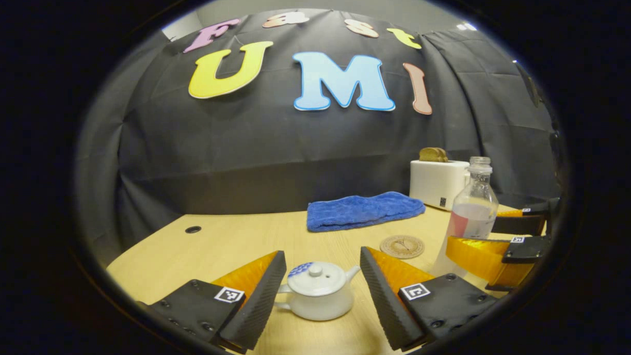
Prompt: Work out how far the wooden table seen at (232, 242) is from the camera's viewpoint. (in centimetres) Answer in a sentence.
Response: I'd estimate 34.0cm.

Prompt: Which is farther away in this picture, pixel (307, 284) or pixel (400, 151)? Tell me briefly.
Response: Probably pixel (400, 151).

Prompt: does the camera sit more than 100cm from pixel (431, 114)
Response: No

